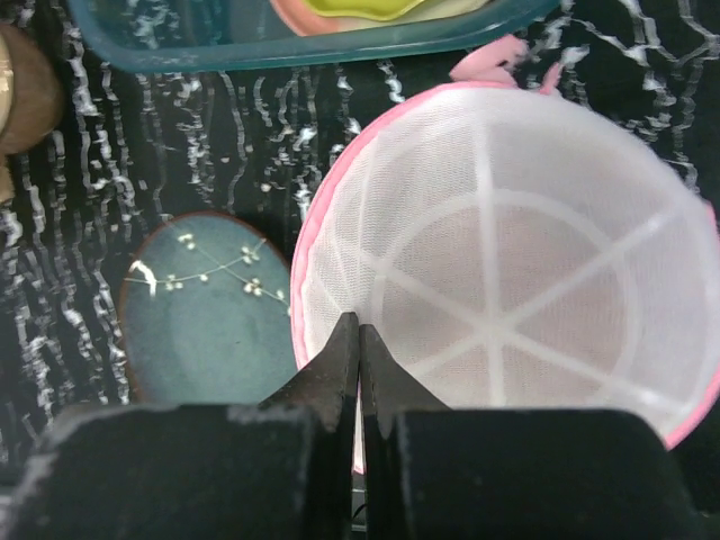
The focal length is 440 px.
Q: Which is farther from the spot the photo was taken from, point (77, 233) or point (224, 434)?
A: Point (77, 233).
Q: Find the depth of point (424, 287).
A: 16.4 cm.
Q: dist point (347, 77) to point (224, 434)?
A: 33.3 cm.
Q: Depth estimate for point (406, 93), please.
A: 30.9 cm.
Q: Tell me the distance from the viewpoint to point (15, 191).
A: 50.1 cm.
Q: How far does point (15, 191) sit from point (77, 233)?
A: 11.5 cm.
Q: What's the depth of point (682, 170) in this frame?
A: 24.9 cm.
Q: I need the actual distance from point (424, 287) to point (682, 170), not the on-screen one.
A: 19.2 cm.
